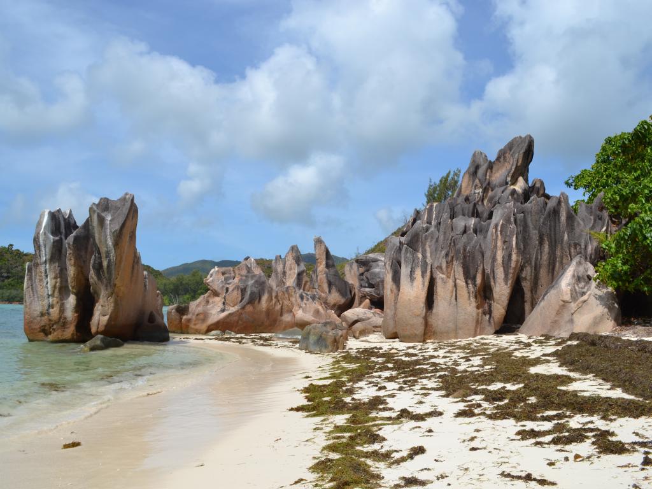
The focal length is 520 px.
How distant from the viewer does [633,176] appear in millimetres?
14203

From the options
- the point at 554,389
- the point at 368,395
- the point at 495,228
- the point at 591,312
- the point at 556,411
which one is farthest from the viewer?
the point at 495,228

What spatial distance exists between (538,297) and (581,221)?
299 cm

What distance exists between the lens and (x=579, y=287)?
14.4 metres

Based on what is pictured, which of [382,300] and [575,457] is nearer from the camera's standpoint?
[575,457]

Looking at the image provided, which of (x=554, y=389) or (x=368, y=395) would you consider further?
(x=368, y=395)

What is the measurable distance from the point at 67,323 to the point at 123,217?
476cm

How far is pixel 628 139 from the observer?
55.2ft

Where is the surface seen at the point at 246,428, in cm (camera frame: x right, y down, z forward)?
(-102, 235, 670)

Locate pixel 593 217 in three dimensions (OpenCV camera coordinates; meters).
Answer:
(9.04, -0.92, 17.70)

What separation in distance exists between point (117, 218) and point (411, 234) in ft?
36.6

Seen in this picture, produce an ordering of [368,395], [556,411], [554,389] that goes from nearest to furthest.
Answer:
[556,411] < [554,389] < [368,395]

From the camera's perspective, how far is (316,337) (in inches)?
738

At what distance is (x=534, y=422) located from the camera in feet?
17.9

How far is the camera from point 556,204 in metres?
18.3

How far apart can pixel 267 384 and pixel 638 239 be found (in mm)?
9322

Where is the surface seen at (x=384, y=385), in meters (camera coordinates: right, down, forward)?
(1.02, 2.45, 9.09)

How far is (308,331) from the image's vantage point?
1952cm

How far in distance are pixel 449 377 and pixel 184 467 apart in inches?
209

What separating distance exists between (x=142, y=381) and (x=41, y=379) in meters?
2.08

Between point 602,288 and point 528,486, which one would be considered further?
point 602,288

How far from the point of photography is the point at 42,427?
24.3 ft

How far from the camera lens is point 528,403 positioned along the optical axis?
6297 millimetres
